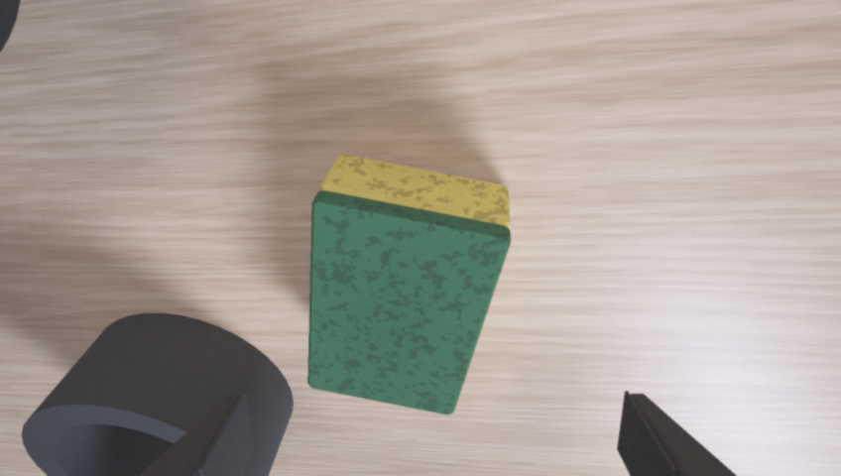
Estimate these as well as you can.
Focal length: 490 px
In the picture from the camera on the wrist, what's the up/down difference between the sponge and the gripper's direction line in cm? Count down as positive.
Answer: -2.1
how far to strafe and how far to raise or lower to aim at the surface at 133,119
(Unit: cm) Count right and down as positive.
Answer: -10.0, -6.7
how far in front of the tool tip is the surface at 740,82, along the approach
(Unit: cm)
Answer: 4.1
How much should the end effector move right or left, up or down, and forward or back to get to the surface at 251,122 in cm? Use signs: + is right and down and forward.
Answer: -5.9, -6.7, +6.0
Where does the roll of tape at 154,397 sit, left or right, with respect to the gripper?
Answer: left
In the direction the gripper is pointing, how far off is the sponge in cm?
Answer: 3.8
